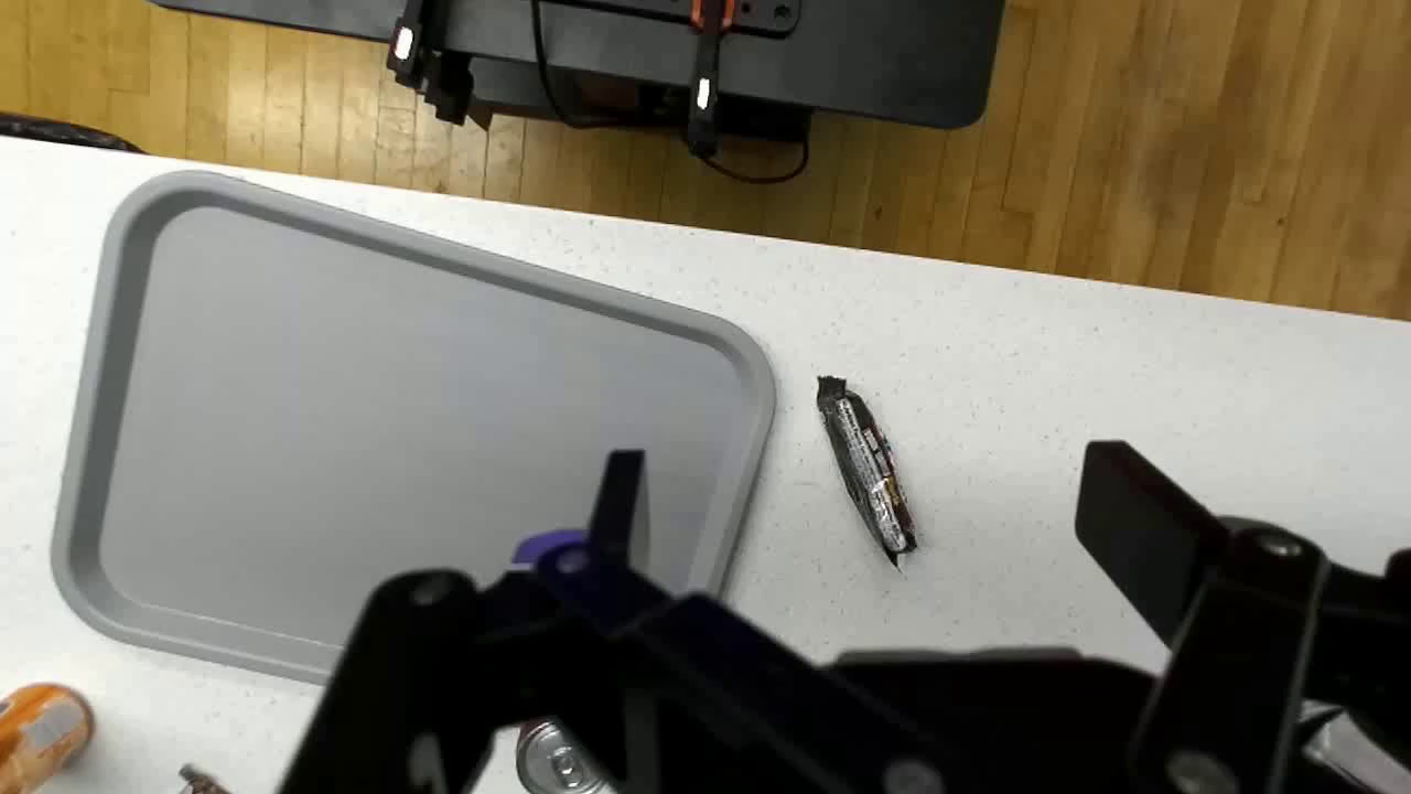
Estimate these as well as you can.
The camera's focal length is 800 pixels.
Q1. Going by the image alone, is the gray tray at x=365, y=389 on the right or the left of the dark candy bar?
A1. Left

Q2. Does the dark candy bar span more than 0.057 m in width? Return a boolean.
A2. False

